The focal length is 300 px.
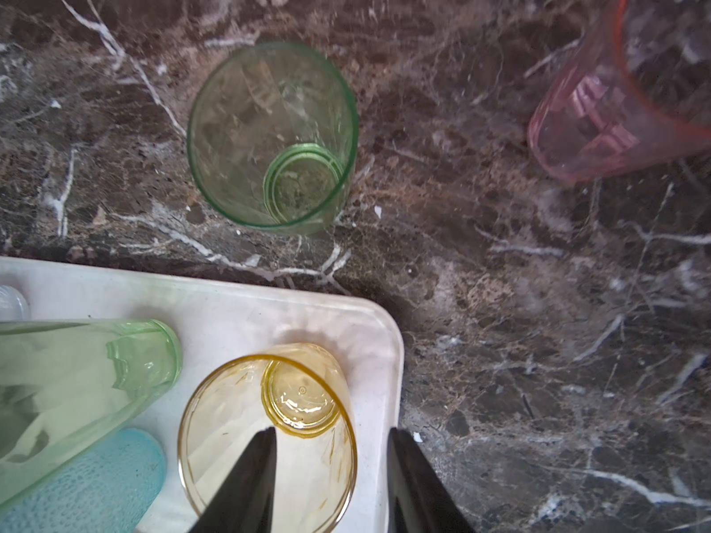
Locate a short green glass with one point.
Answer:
(271, 134)

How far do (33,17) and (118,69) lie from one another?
9.4cm

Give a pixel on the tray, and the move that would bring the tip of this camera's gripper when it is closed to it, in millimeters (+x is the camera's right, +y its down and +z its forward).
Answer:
(228, 304), offset (-90, -25, 128)

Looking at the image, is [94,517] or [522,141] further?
[522,141]

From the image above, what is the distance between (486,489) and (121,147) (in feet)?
1.223

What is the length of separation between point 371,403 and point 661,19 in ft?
1.036

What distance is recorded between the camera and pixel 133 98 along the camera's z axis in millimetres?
234

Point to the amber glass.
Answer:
[298,396]

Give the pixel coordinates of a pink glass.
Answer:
(599, 114)

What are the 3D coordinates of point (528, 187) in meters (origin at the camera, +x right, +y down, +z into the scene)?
(0.120, -0.052, 0.225)

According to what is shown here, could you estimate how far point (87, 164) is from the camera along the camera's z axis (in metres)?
0.233

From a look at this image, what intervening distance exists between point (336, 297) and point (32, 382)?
15.8cm

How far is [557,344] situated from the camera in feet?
0.723

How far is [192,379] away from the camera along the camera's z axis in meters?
0.221

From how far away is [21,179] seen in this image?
23.4cm

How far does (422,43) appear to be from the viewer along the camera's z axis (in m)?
0.230

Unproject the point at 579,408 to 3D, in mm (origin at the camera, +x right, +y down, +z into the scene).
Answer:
(152, 91, 219)

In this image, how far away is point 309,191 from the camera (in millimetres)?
228

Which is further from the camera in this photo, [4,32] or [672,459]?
[4,32]

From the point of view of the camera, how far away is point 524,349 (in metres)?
0.221

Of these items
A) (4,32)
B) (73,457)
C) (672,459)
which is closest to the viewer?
(73,457)
